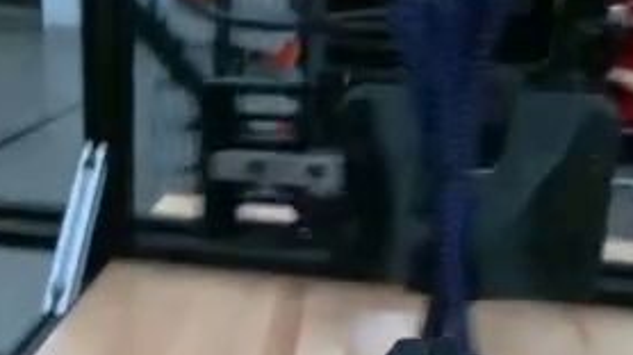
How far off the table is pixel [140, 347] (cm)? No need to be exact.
approximately 0 cm

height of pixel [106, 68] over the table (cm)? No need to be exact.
approximately 17 cm

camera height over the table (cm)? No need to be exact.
approximately 30 cm

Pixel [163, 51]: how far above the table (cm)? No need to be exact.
approximately 18 cm

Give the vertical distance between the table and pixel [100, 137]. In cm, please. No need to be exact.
approximately 11 cm

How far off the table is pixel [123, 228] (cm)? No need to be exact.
approximately 3 cm

